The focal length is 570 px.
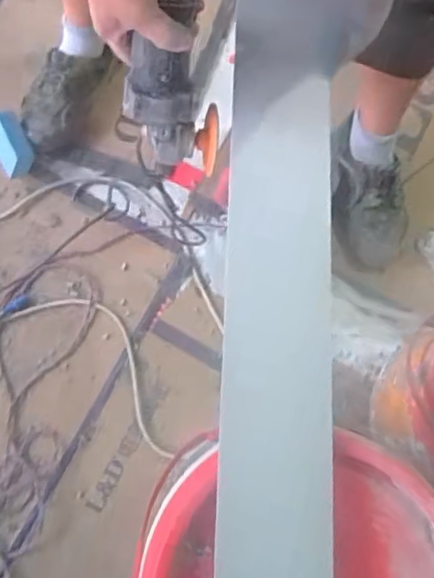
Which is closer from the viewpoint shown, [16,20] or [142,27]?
[142,27]

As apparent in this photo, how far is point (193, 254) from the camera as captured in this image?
38.05 inches

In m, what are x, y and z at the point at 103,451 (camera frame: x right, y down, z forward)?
(-0.174, 0.247, 0.882)

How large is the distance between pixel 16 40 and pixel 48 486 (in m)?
0.795

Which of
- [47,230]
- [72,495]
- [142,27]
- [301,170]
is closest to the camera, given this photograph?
[142,27]

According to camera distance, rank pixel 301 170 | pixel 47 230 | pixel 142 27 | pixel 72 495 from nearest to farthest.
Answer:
pixel 142 27
pixel 301 170
pixel 72 495
pixel 47 230

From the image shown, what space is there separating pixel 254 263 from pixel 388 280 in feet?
1.634

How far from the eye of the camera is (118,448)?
88.4 centimetres

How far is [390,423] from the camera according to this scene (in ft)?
2.693

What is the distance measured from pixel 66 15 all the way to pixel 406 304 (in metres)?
0.740

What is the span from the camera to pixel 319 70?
59.0 centimetres

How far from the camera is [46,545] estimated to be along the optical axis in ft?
2.755

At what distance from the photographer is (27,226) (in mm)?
955

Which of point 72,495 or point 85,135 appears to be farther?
point 85,135

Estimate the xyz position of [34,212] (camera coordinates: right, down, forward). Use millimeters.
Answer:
(-316, -133, 961)

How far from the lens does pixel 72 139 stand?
99.3 cm

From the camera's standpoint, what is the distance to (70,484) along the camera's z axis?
0.867 m

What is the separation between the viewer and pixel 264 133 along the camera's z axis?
587 mm

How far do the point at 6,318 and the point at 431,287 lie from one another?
717mm

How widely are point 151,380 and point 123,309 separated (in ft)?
0.410

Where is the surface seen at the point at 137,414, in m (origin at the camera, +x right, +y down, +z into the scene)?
(-0.125, 0.195, 0.899)

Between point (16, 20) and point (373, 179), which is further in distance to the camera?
point (16, 20)

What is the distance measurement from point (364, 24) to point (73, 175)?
57.1 cm
